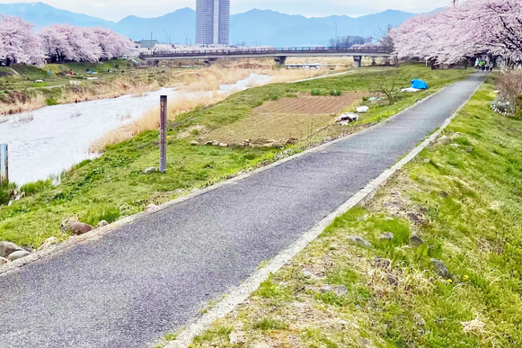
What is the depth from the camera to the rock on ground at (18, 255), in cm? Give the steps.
Opposite edges: (7, 259), (29, 251)
Actual size parallel to the image plane ≈ 31.0 cm
Size in pixels = sqrt((29 - 7)^2 + (259 - 251)^2) = 23 px
Focal length ≈ 560 px
Distance = focal length * actual size / size in pixels = 560 * 31.0 / 23 = 754.8 cm
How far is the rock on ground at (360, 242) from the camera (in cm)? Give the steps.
Opposite edges: (349, 236), (372, 246)
Actual size parallel to the image plane ≈ 35.6 cm
Size in pixels = sqrt((372 - 349)^2 + (246 - 236)^2) = 25 px
Distance = focal length * actual size / size in pixels = 560 * 35.6 / 25 = 797.4 cm
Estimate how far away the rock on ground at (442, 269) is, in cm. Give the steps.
Opposite edges: (432, 258), (448, 278)
Actual size parallel to the image plane ≈ 35.5 cm
Size in pixels = sqrt((448 - 432)^2 + (278 - 258)^2) = 26 px
Distance = focal length * actual size / size in pixels = 560 * 35.5 / 26 = 764.6 cm
